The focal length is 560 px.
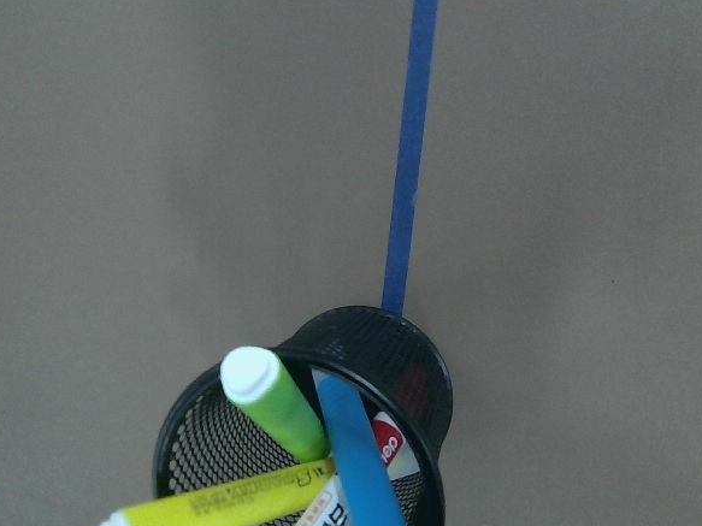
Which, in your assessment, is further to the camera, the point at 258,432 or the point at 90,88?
the point at 90,88

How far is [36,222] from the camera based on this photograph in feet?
0.938

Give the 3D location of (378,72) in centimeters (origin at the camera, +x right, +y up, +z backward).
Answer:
(1.2, 8.2, -23.8)

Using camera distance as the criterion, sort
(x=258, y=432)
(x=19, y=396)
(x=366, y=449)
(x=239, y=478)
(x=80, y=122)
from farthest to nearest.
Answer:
1. (x=19, y=396)
2. (x=80, y=122)
3. (x=258, y=432)
4. (x=239, y=478)
5. (x=366, y=449)

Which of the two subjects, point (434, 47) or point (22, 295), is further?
point (22, 295)

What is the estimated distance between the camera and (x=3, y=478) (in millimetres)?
308

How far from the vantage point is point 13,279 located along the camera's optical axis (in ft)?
0.959

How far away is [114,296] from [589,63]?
0.241 meters

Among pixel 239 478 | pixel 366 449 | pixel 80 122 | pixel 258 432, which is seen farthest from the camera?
pixel 80 122

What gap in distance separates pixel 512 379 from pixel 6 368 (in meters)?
0.263

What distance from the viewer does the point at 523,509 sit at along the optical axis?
9.52 inches

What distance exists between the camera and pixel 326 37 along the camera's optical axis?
0.793 ft

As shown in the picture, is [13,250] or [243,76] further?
[13,250]

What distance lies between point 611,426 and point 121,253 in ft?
0.782

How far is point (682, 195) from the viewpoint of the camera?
21.6 cm

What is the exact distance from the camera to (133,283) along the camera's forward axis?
0.276 meters

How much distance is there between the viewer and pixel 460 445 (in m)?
0.246

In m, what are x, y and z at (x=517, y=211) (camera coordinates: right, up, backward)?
(0.069, 0.021, -0.230)

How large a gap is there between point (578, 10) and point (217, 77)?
6.14 inches

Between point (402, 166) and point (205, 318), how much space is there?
0.390 feet

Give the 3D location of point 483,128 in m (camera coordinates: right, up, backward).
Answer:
(0.055, 0.056, -0.230)

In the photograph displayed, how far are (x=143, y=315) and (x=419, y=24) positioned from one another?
188 mm

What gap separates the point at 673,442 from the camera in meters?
0.225
